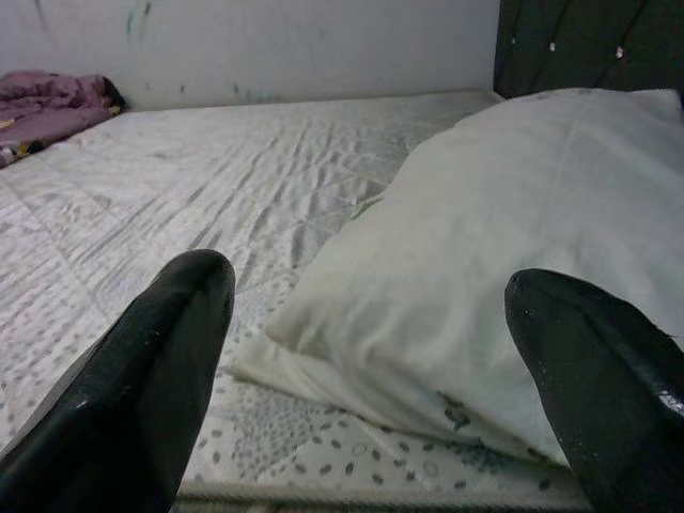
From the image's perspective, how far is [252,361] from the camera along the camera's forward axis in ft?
1.272

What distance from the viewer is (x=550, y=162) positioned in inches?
12.76

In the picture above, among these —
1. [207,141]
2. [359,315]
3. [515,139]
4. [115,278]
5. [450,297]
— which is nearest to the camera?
[450,297]

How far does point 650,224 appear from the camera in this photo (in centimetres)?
25.2

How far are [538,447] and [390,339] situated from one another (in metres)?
0.102

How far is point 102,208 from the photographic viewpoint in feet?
2.440

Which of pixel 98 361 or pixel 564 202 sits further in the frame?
pixel 564 202

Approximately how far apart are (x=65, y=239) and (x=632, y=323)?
739 millimetres

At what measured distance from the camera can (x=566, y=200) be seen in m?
0.283

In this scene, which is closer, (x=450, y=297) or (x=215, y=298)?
(x=215, y=298)

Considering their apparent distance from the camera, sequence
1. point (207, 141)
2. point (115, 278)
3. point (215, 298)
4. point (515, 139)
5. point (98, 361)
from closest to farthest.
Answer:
point (98, 361), point (215, 298), point (515, 139), point (115, 278), point (207, 141)

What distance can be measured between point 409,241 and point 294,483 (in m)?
0.183

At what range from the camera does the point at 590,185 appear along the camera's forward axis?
29.2 cm

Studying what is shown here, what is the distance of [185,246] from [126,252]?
0.079 m

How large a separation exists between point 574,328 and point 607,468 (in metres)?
0.023

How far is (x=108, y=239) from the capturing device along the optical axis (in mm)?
636

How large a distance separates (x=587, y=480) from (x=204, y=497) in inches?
11.05

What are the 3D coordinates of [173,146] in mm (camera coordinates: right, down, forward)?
(-413, -264, 1060)

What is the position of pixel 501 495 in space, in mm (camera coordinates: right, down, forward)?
(100, 152, 272)

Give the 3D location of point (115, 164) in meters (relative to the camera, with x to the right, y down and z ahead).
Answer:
(-0.505, -0.203, 0.966)

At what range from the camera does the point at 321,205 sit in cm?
69.6

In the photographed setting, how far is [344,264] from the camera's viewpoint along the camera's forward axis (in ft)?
1.077

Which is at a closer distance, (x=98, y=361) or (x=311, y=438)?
(x=98, y=361)
